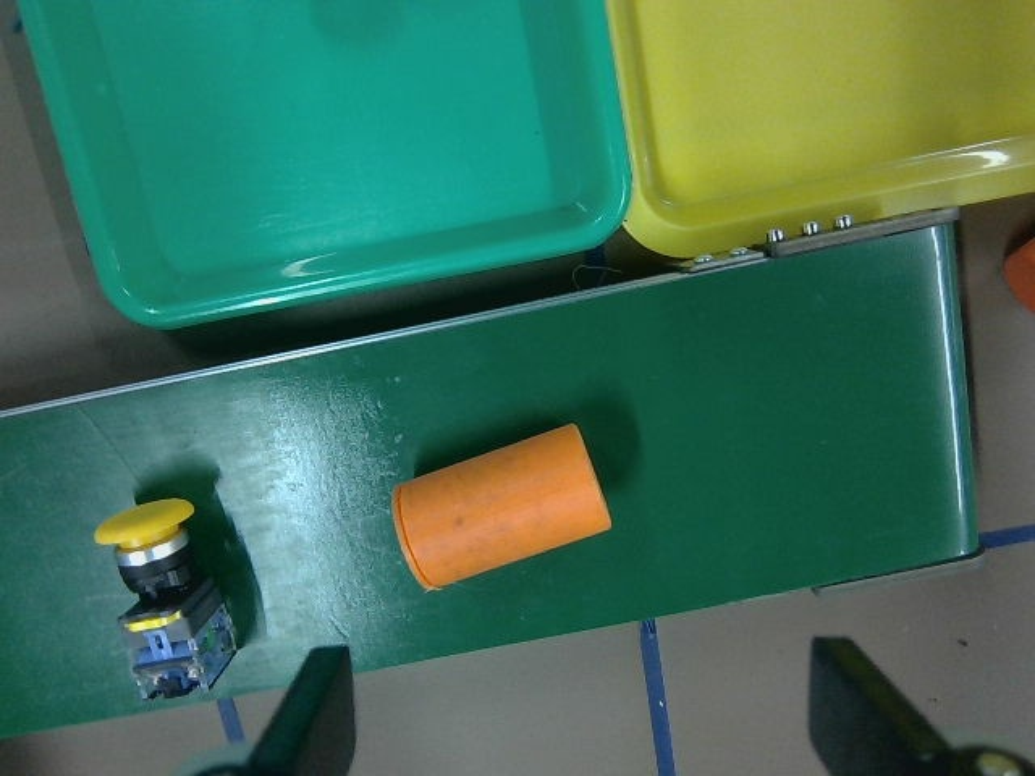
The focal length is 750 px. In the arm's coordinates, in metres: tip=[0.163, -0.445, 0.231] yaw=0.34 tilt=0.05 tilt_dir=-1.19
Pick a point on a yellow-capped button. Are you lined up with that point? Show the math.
Yellow-capped button: at (149, 524)
Spot straight below the gripper: (551, 484)
Error right in the image ≈ -0.163 m
Error up in the image ≈ -0.016 m
Image right, in the arm's axes = (cos(yaw), sin(yaw)) = (cos(0.34), sin(0.34)) = (0.943, 0.333)
Image up, in the arm's axes = (-sin(yaw), cos(yaw)) = (-0.333, 0.943)
Move = error right × image right + error up × image up = -0.163 × (0.943, 0.333) + (-0.016) × (-0.333, 0.943) = (-0.148, -0.069) m
New position = tip + move = (0.163, -0.445) + (-0.148, -0.069) = (0.015, -0.514) m
Length of the move = √((-0.148)² + (-0.069)²) = 0.163 m
Lined up (within 0.02 m)? 0.163 ≥ 0.02, so no
